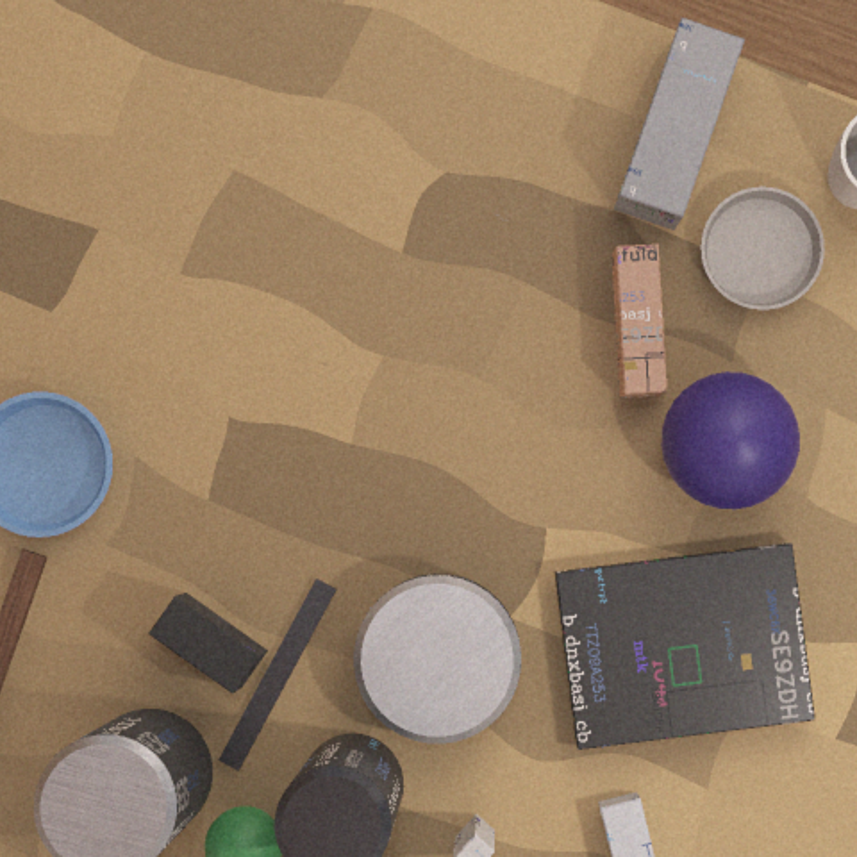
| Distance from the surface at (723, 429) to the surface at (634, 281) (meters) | 0.09 m |
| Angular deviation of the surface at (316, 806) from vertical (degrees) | 90° |
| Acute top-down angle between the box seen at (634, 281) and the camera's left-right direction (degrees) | 87° |
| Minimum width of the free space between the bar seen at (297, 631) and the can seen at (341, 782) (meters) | 0.03 m |
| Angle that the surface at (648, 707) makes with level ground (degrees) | 0° |
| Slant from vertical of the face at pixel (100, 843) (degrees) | 90° |
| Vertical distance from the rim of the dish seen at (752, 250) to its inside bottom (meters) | 0.01 m |
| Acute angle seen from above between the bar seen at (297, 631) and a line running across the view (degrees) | 62° |
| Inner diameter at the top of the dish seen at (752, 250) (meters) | 0.06 m |
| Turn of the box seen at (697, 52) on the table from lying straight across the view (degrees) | 71° |
